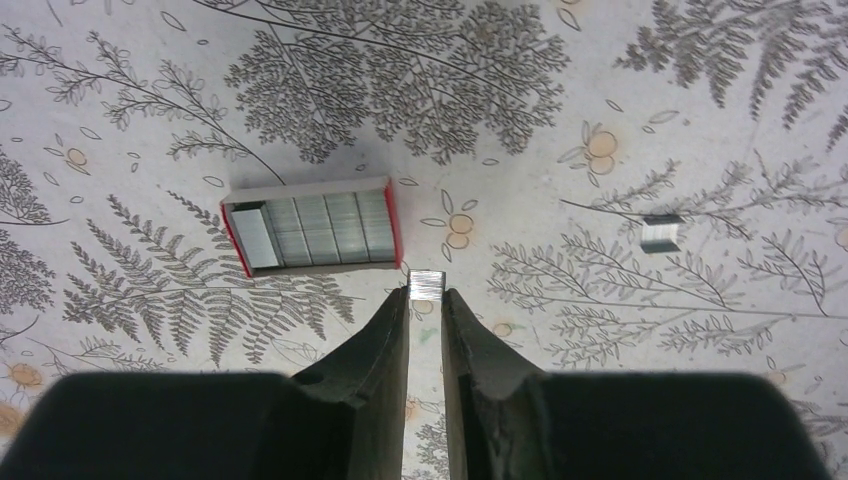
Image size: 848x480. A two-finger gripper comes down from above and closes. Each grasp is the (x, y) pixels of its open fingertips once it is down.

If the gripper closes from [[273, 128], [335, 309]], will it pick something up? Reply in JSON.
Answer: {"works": true}

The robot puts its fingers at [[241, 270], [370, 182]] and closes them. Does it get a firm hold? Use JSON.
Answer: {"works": false, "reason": "finger_hits_object"}

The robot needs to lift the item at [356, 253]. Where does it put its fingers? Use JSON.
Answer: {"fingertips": [[220, 229], [425, 231]]}

